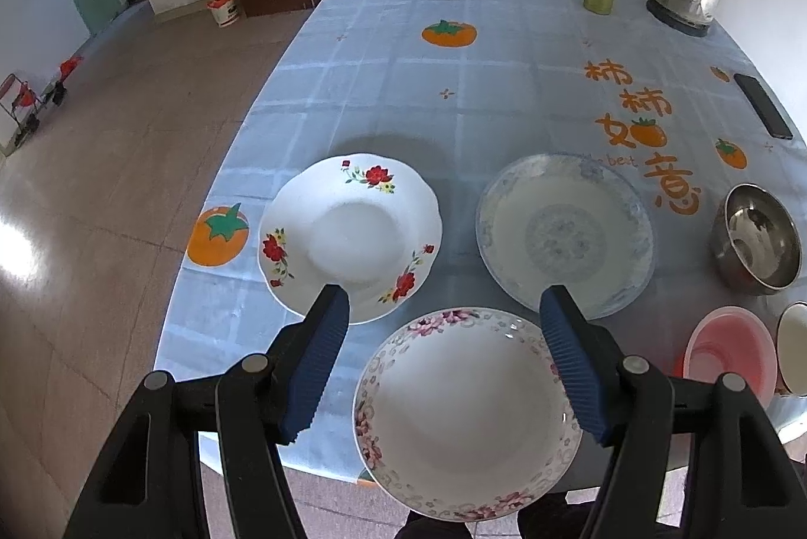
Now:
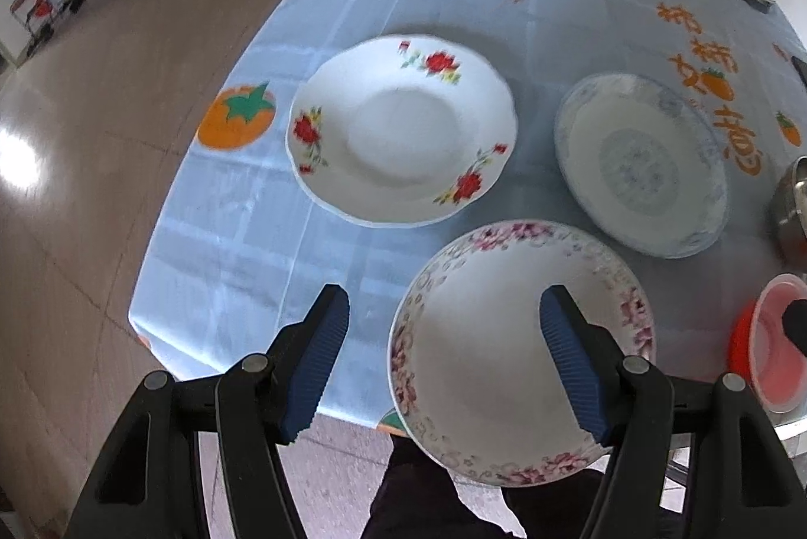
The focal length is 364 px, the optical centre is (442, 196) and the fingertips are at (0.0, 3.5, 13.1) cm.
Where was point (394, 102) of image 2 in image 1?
[343, 214]
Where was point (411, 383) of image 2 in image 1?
[376, 444]
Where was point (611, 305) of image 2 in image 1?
[541, 366]
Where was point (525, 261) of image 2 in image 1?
[460, 340]
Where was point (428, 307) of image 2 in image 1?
[382, 385]
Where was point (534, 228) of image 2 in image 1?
[461, 313]
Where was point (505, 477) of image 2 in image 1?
[462, 514]
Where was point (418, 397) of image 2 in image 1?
[383, 455]
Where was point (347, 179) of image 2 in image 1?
[310, 287]
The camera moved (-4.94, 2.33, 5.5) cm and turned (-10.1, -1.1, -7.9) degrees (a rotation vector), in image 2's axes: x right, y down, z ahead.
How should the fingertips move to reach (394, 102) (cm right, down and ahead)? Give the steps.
Match in image 1: (343, 214)
Lens distortion: small
Without the rotation = (343, 214) rotated by (10.1, 1.1, 7.9) degrees = (352, 136)
Parallax in x = 352 − 394 = -42 px
Pixels from centre = 352 − 442 = -90 px
Depth = (focal length × move right − pixels from centre × move ahead) ÷ parallax = (364 × (-4.94) − (-90) × 5.5) ÷ (-42) = (-1798.16 − (-495)) ÷ (-42) = -1303.16 ÷ (-42) = 31.0 cm
Right of the camera ≈ -4.2 cm
Down from the camera ≈ -8.3 cm
From the fingertips = (right, down, depth) − fingertips = (-4.2, -8.3, 31.0) − (0.0, 3.5, 13.1) = (-4.2, -11.8, 17.9) cm
Between the fingers? no
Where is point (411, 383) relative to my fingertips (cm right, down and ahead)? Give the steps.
Match in image 1: (376, 444)
Lens distortion: too large to triangulate
Depth ≈ 20.3 cm
Right of the camera ≈ -1.9 cm
Down from the camera ≈ 11.5 cm
From the fingertips = (right, down, depth) − fingertips = (-1.9, 11.5, 20.3) − (0.0, 3.5, 13.1) = (-1.9, 8.0, 7.2) cm
Between the fingers? no
